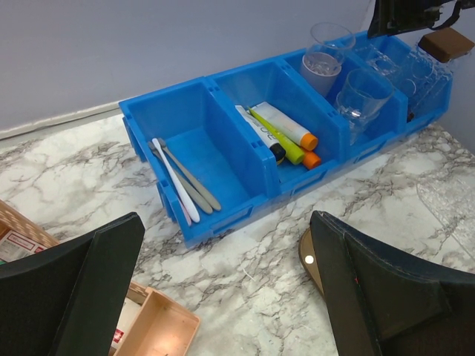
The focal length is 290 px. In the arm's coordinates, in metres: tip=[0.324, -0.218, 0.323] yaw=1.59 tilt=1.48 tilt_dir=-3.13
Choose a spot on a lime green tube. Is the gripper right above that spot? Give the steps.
Lime green tube: pixel (294, 153)
Going straight down, the gripper lands at: (212, 322)
Gap right in the image ~ 0.132 m
Gap up in the image ~ 0.270 m
Image right, in the arm's axes = (cos(yaw), sin(yaw)) = (cos(1.59), sin(1.59)) = (-0.019, 1.000)
Image up, in the arm's axes = (-sin(yaw), cos(yaw)) = (-1.000, -0.019)
Move = gap right * image right + gap up * image up = 0.132 * (-0.019, 1.000) + 0.270 * (-1.000, -0.019) = (-0.273, 0.127) m
Target = tip + move = (0.324, -0.218) + (-0.273, 0.127) = (0.051, -0.091) m
Length of the move = sqrt((-0.273)**2 + 0.127**2) = 0.301 m
Lined up (within 0.02 m)? 0.301 >= 0.02, so no
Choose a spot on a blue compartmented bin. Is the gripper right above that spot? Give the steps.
Blue compartmented bin: pixel (191, 114)
Going straight down, the gripper lands at: (212, 322)
Gap right in the image ~ -0.056 m
Gap up in the image ~ 0.344 m
Image right, in the arm's axes = (cos(yaw), sin(yaw)) = (cos(1.59), sin(1.59)) = (-0.019, 1.000)
Image up, in the arm's axes = (-sin(yaw), cos(yaw)) = (-1.000, -0.019)
Move = gap right * image right + gap up * image up = -0.056 * (-0.019, 1.000) + 0.344 * (-1.000, -0.019) = (-0.343, -0.063) m
Target = tip + move = (0.324, -0.218) + (-0.343, -0.063) = (-0.019, -0.281) m
Length of the move = sqrt((-0.343)**2 + (-0.063)**2) = 0.349 m
Lined up (within 0.02 m)? 0.349 >= 0.02, so no
